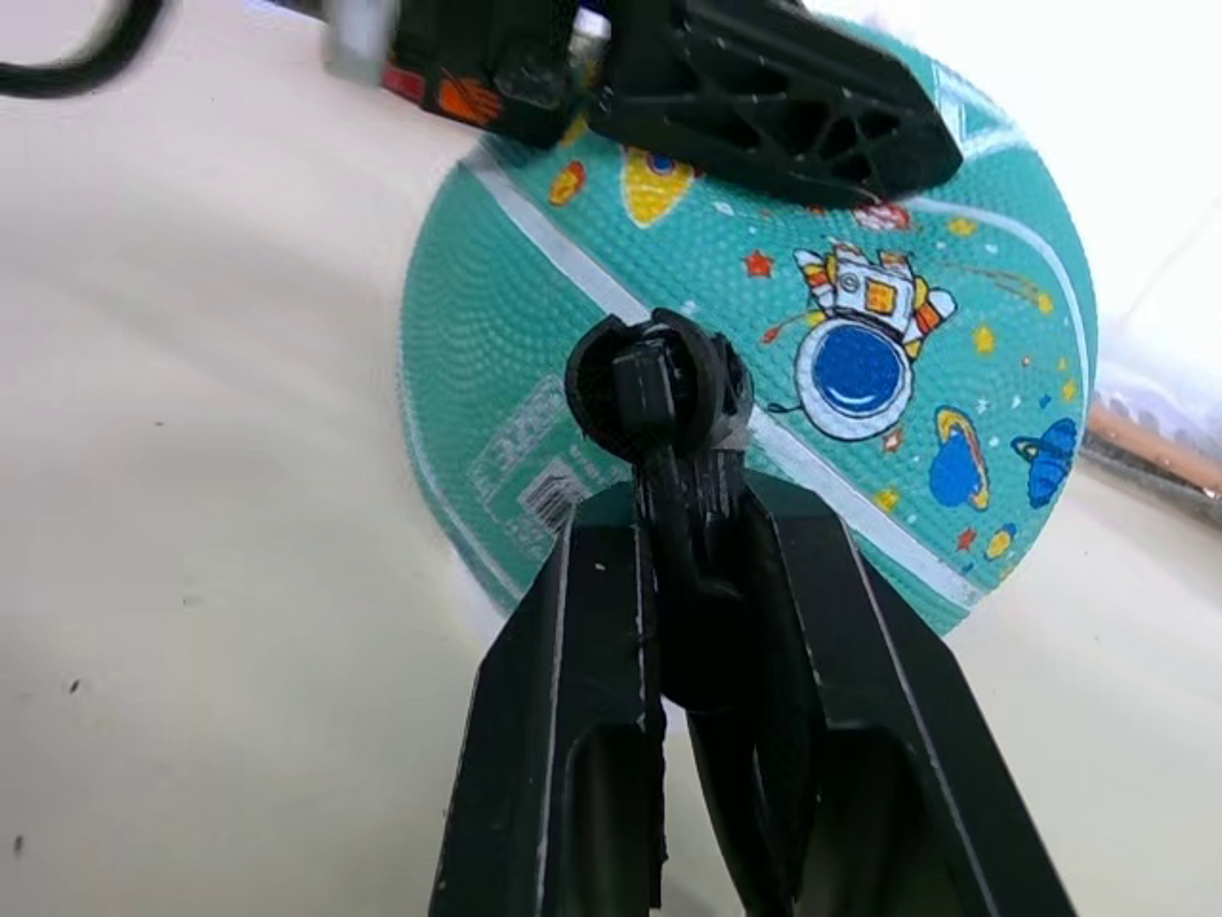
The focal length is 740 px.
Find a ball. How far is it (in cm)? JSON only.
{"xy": [913, 335], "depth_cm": 13.5}
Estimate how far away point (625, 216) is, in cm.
13.8
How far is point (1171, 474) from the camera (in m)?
0.478
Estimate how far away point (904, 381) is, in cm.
13.4
